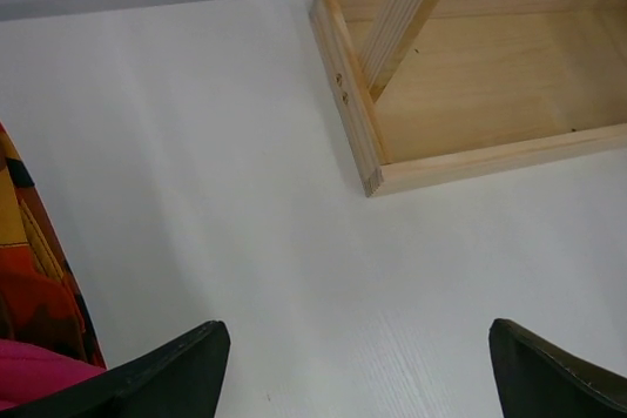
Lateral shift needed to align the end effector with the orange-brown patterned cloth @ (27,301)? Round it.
It comes to 8 inches left.

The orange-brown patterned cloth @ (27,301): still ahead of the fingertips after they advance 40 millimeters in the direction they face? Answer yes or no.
Yes.

